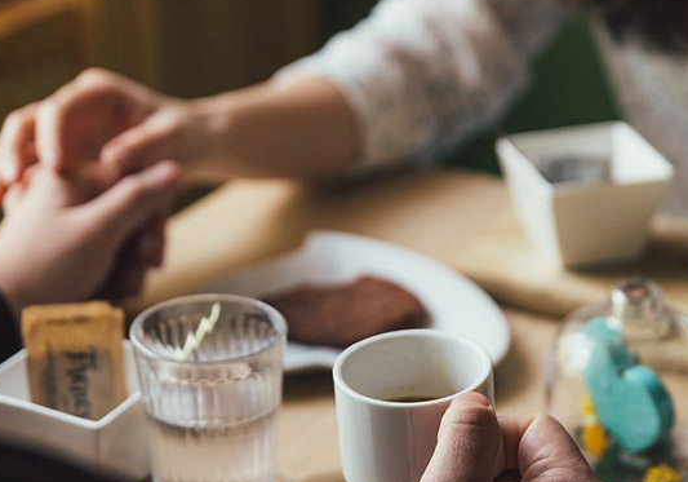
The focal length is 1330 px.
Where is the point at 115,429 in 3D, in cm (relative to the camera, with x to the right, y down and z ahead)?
(-16, 13, 96)

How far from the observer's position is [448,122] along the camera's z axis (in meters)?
1.60

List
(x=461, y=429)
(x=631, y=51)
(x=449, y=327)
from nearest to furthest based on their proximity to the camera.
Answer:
(x=461, y=429)
(x=449, y=327)
(x=631, y=51)

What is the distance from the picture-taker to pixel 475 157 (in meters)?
2.84

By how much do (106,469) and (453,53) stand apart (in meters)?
0.81

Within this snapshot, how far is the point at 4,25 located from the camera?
2.18 m

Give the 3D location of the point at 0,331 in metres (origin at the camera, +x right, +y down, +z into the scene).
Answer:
(-0.28, 0.08, 1.12)

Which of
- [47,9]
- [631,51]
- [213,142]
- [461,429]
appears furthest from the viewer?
[47,9]

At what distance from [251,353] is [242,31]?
1.82 metres

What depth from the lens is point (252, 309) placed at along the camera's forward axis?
1020 mm

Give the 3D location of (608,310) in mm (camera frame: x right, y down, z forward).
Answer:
(215, 56, 1071)

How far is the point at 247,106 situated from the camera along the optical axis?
1.45 m

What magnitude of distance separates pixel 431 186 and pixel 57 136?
0.43 meters

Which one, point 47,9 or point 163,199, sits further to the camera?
point 47,9

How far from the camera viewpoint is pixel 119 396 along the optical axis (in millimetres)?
1011

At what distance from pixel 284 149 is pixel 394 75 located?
0.18 metres

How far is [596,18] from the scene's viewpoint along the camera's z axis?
66.3 inches

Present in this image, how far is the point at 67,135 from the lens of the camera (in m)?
1.36

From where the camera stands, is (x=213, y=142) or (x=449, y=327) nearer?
(x=449, y=327)

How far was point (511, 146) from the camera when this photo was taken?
1346 mm

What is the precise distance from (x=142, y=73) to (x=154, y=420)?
1.59 metres

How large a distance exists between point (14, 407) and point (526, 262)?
1.77 ft
